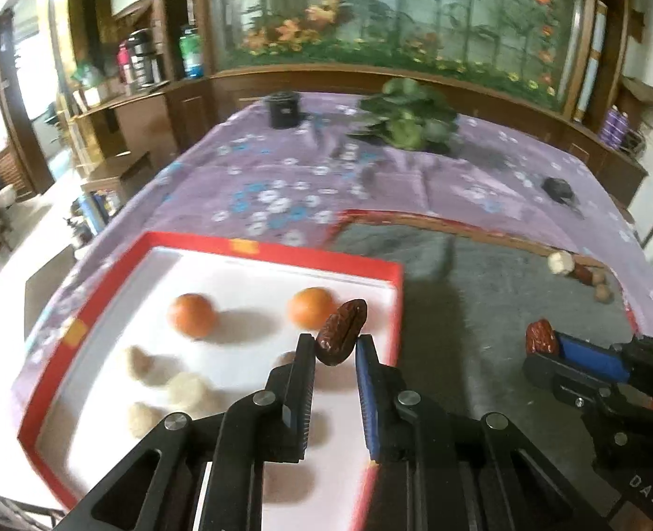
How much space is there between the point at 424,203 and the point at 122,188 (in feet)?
4.210

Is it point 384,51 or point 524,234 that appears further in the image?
point 384,51

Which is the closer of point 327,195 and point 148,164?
point 327,195

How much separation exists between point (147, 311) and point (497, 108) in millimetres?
1465

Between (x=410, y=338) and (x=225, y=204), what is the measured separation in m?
0.260

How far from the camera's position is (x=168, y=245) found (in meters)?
0.271

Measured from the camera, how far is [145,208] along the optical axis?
1.082 ft

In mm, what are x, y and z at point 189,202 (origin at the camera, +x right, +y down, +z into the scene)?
(-178, -82, 340)

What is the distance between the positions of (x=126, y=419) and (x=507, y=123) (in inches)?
61.99

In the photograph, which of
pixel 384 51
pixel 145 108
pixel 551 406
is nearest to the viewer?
pixel 551 406

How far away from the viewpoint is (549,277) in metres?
0.247

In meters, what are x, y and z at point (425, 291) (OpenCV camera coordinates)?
(0.084, 0.022, 0.237)

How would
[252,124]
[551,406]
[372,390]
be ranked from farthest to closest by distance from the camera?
[252,124], [551,406], [372,390]

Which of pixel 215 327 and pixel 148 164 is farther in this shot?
pixel 148 164

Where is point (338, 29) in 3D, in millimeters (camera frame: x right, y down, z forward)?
(45, -1076, 997)

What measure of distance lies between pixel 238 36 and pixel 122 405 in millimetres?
1527

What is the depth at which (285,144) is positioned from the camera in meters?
0.443

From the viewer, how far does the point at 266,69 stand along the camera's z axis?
1.105 m

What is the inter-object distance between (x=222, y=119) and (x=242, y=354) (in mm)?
1506

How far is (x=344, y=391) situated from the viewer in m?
0.174

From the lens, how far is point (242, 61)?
111.8 cm

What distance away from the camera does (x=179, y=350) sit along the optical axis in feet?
0.637

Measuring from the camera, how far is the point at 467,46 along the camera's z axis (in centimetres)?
92.6
